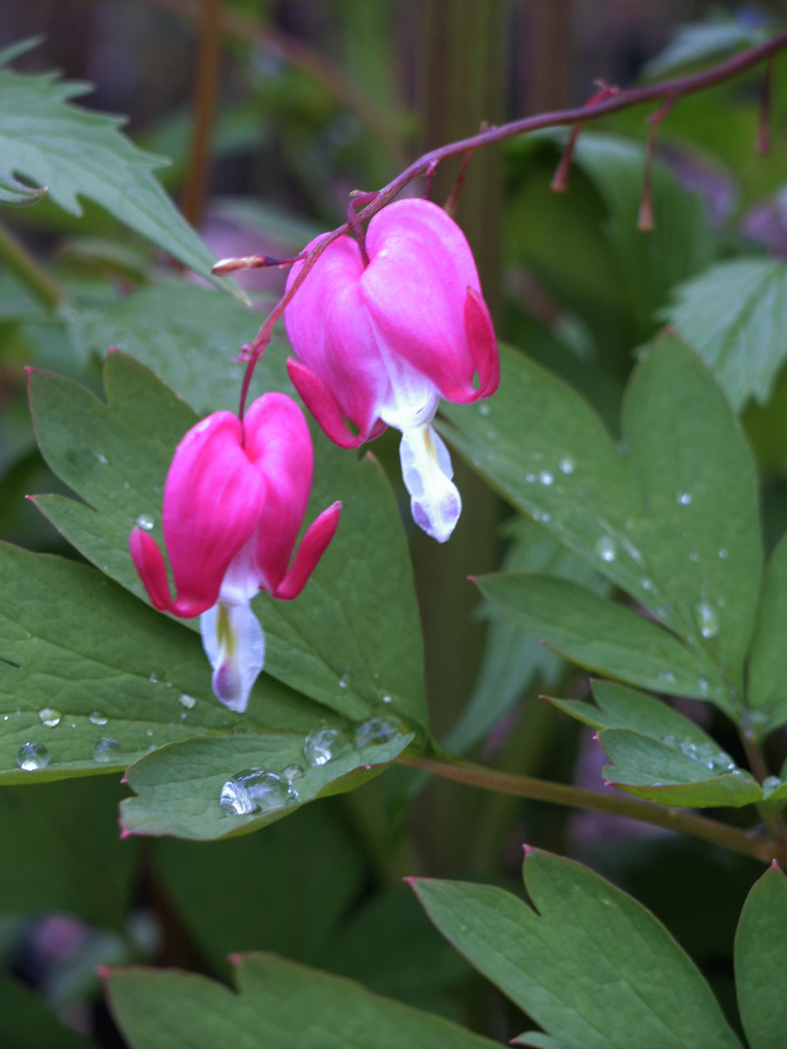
- Who is nearer to the camera, the small bud on stem at 647,176 or the pink bleeding heart flower at 394,344? Reply in plain English.
- The pink bleeding heart flower is closer.
- Edge to edge, how wide is the green leaf at 342,590? No need to be exact. Reply in plain English.
- It measures about 3 centimeters.
- How far is the green leaf at 342,590 from where the picture was taken? No need to be exact. Reply in plain English.
- Maybe 14 centimeters.
- Is the width of the pink bleeding heart flower at 394,344 above 3 centimeters? Reply YES or NO.
- NO
